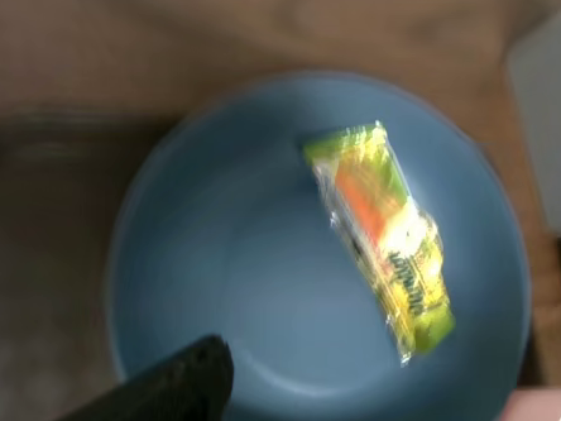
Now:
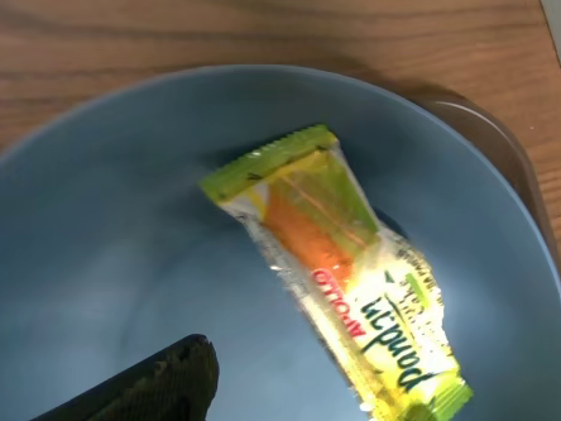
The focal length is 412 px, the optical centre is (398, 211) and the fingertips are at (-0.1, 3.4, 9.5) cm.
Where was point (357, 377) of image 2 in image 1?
[383, 302]
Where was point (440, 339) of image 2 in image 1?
[439, 283]
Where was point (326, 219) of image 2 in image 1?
[373, 189]
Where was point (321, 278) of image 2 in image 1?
[365, 230]
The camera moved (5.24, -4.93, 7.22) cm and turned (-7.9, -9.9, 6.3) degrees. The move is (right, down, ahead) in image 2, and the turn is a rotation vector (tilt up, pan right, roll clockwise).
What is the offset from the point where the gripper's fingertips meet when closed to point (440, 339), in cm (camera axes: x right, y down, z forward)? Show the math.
Match in image 1: (439, 283)
Lens distortion: small
With the camera's turn undone = (439, 283) rotated by (7.9, 9.9, -6.3) degrees = (517, 218)
Disparity in y = 218 − 339 = -121 px
Pixels from centre = 218 − 211 = 7 px
Depth = (focal length × move down − pixels from centre × move ahead) / disparity = (412 × (-4.93) − 7 × 7.22) / (-121) = (-2031.16 − 50.54) / (-121) = -2081.7 / (-121) = 17.2 cm
Right of the camera = (x − centre x) × depth / focal length = (440 − 398) × 17.2 / 412 = 1.8 cm
Down from the camera = (y − centre y) × depth / focal length = (339 − 211) × 17.2 / 412 = 5.3 cm
Offset = (right, down, depth) − fingertips = (1.8, 5.3, 17.2) − (-0.1, 3.4, 9.5) = (1.9, 1.9, 7.7) cm
Between the fingers? no
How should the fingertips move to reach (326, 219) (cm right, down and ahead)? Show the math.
Match in image 1: (373, 189)
Lens distortion: small
With the camera's turn undone = (373, 189) rotated by (7.9, 9.9, -6.3) degrees = (439, 130)
Disparity in x = 439 − 326 = 113 px
Pixels from centre = 439 − 398 = 41 px
Depth = (focal length × move right − pixels from centre × move ahead) / disparity = (412 × 5.24 − 41 × 7.22) / 113 = (2158.88 − 296.02) / 113 = 1862.86 / 113 = 16.5 cm
Right of the camera = (x − centre x) × depth / focal length = (326 − 398) × 16.5 / 412 = -2.9 cm
Down from the camera = (y − centre y) × depth / focal length = (219 − 211) × 16.5 / 412 = 0.3 cm
Offset = (right, down, depth) − fingertips = (-2.9, 0.3, 16.5) − (-0.1, 3.4, 9.5) = (-2.8, -3.1, 7.0) cm
Between the fingers? no
